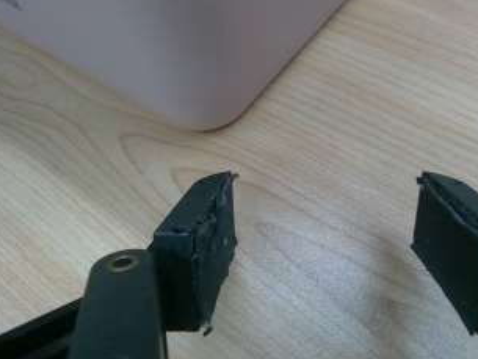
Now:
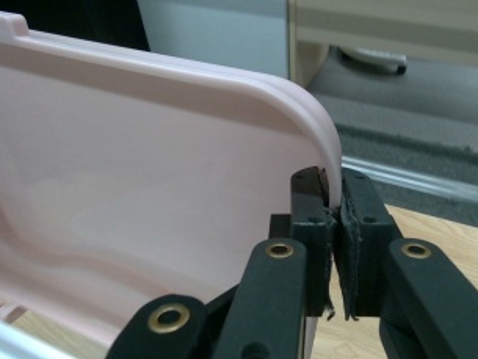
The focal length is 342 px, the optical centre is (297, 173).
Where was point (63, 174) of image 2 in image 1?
out of view
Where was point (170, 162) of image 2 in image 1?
out of view
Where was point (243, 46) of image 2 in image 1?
out of view
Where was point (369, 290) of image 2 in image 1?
on the gripper
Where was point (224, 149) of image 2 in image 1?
out of view
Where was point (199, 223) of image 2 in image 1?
out of view
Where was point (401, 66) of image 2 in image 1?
out of view
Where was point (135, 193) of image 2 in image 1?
out of view
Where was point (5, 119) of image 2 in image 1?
out of view
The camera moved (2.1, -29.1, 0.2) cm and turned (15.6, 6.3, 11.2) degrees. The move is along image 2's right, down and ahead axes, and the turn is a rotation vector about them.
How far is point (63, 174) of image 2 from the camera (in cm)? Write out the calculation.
In image 1: out of view, so can't triangulate
Estimated depth ~ 18.7 cm
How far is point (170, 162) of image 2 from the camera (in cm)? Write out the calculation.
In image 1: out of view, so can't triangulate
Estimated depth ~ 16.4 cm
